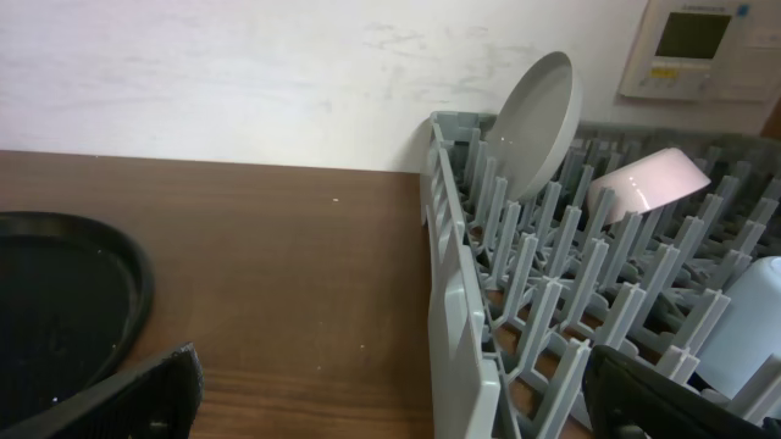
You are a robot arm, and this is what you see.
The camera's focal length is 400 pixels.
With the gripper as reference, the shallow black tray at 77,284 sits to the left.
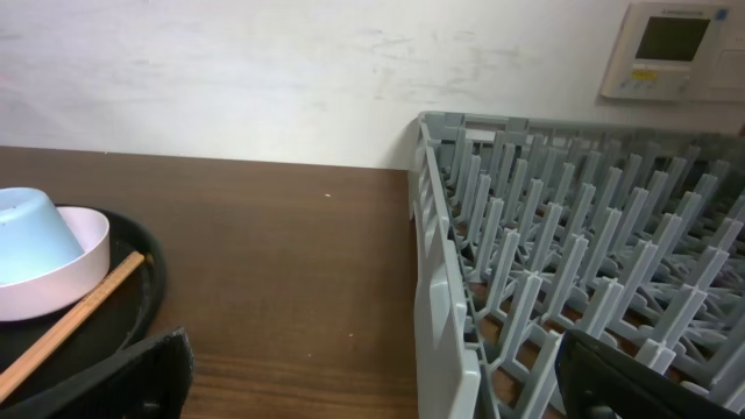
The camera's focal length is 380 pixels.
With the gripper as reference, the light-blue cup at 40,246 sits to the left.
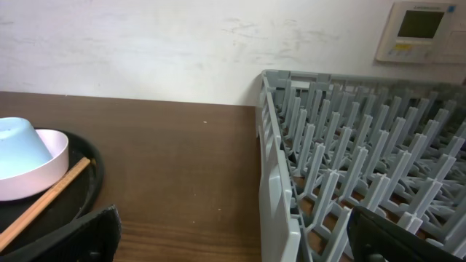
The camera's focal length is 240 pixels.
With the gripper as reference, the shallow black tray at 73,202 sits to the left.
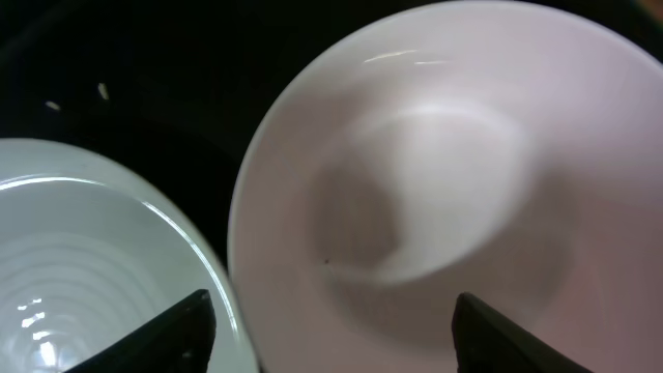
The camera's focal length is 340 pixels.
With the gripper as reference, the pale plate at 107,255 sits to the left.
